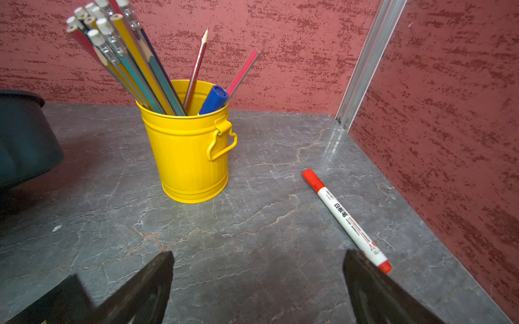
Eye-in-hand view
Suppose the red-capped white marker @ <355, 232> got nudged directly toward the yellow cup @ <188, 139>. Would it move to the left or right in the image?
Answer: left
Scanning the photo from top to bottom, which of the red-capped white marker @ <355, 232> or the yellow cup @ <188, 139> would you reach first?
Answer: the yellow cup
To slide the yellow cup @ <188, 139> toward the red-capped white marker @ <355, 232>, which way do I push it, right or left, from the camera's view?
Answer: right
